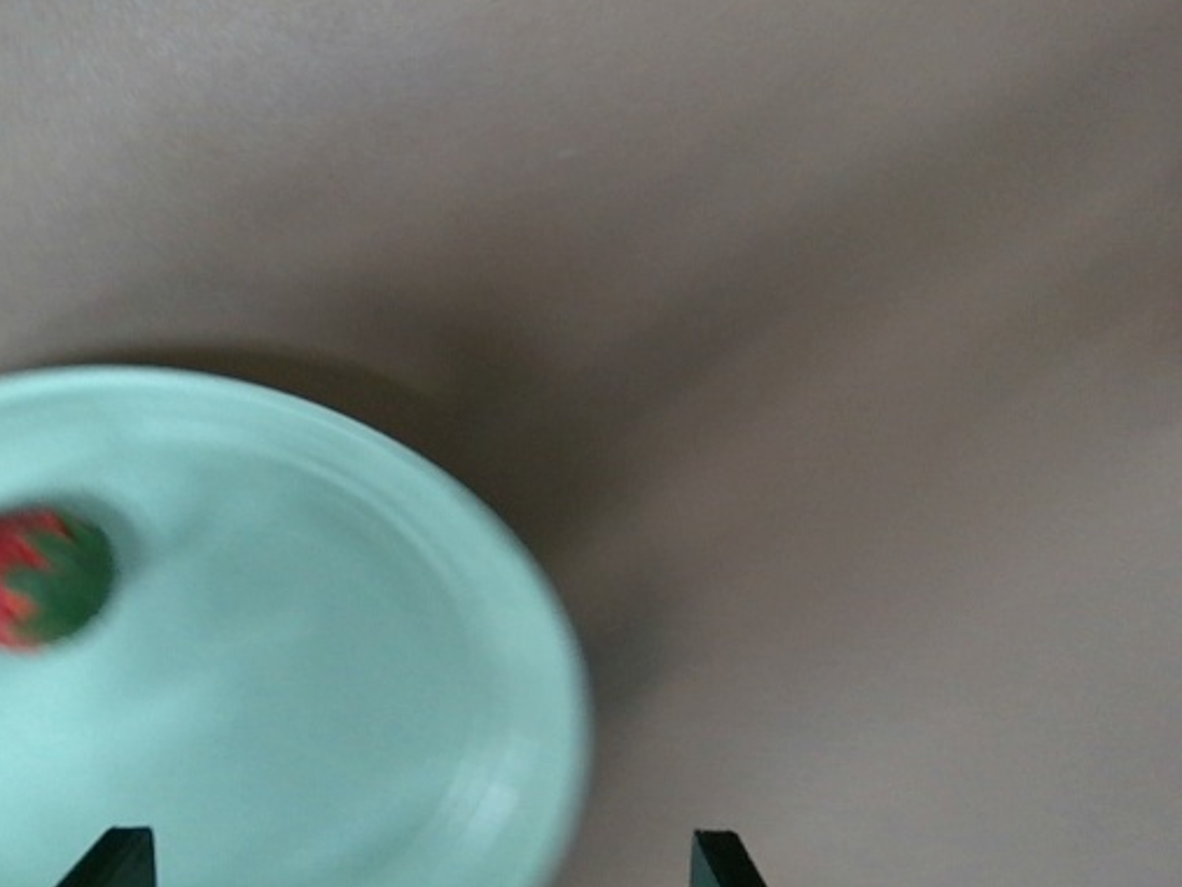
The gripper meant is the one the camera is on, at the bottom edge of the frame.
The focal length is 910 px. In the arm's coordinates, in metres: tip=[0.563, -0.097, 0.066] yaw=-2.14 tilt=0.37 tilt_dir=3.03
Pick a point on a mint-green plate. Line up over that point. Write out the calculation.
Mint-green plate: at (323, 685)
Spot straight below the gripper: (394, 646)
Gap right in the picture ≈ -0.019 m
Gap up in the picture ≈ -0.010 m
Picture right, in the arm's axes = (cos(yaw), sin(yaw)) = (cos(-2.14), sin(-2.14)) = (-0.539, -0.842)
Picture up, in the arm's axes = (-sin(yaw), cos(yaw)) = (0.842, -0.539)
Move = gap right × picture right + gap up × picture up = -0.019 × (-0.539, -0.842) + (-0.010) × (0.842, -0.539) = (0.002, 0.021) m
Goal = tip + move = (0.563, -0.097) + (0.002, 0.021) = (0.565, -0.076) m
Distance to move = √(0.002² + 0.021²) = 0.021 m
Lined up before moving (within 0.02 m)? 0.021 ≥ 0.02, so no
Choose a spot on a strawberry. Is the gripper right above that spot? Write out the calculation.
Strawberry: at (26, 568)
Spot straight below the gripper: (394, 646)
Gap right in the picture ≈ -0.075 m
Gap up in the picture ≈ 0.039 m
Picture right, in the arm's axes = (cos(yaw), sin(yaw)) = (cos(-2.14), sin(-2.14)) = (-0.539, -0.842)
Picture up, in the arm's axes = (-sin(yaw), cos(yaw)) = (0.842, -0.539)
Move = gap right × picture right + gap up × picture up = -0.075 × (-0.539, -0.842) + 0.039 × (0.842, -0.539) = (0.073, 0.042) m
Goal = tip + move = (0.563, -0.097) + (0.073, 0.042) = (0.636, -0.055) m
Distance to move = √(0.073² + 0.042²) = 0.084 m
Lined up (within 0.02 m)? 0.084 ≥ 0.02, so no
